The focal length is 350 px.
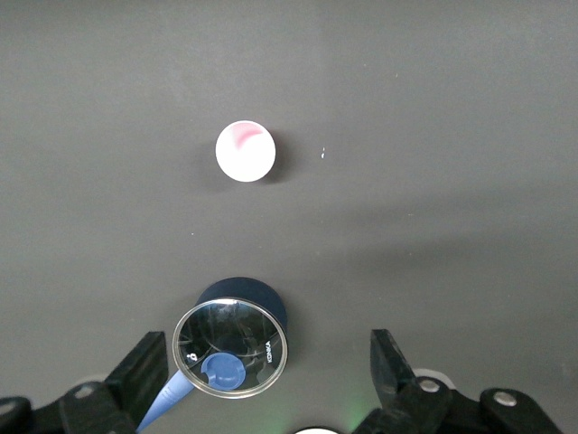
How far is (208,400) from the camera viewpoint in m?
0.645

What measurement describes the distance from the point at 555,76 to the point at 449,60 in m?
0.150

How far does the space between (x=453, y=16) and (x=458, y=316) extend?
454mm

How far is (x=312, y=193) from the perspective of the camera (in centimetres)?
53.6

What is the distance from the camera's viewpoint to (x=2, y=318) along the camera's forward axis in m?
0.610

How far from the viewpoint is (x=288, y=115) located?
506mm

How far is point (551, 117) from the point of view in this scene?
0.496 m

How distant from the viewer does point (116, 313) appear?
1.973ft

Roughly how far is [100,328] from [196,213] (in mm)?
280

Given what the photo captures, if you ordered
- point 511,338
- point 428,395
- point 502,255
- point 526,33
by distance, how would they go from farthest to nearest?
point 511,338 → point 502,255 → point 526,33 → point 428,395

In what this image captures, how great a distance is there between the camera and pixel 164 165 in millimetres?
530

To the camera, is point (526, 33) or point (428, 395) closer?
point (428, 395)

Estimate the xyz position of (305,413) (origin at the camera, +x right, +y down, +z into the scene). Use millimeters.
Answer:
(26, 359, 647)

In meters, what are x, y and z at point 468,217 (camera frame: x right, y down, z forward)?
(0.273, -0.005, 0.539)

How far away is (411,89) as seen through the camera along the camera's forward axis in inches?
19.34

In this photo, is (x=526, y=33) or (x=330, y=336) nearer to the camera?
(x=526, y=33)

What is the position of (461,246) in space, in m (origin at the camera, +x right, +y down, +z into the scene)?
(0.269, 0.041, 0.552)

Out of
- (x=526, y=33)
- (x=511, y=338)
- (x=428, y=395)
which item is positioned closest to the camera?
(x=428, y=395)

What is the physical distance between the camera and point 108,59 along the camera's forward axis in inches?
19.34

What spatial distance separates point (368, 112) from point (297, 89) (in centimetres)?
10.6

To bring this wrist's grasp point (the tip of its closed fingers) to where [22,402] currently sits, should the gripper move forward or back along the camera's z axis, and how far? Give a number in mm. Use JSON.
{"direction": "back", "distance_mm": 66}

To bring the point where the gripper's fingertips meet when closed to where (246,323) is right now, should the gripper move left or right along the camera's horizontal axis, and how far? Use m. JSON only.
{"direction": "left", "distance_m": 0.057}

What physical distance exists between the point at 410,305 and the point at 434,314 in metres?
0.046

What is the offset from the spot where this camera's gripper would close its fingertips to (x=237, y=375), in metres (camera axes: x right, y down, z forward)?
(-0.064, 0.148, 0.309)

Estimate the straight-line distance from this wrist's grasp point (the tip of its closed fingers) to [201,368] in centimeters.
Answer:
35.7

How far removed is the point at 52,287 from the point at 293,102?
50.7 centimetres

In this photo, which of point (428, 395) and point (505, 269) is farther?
point (505, 269)
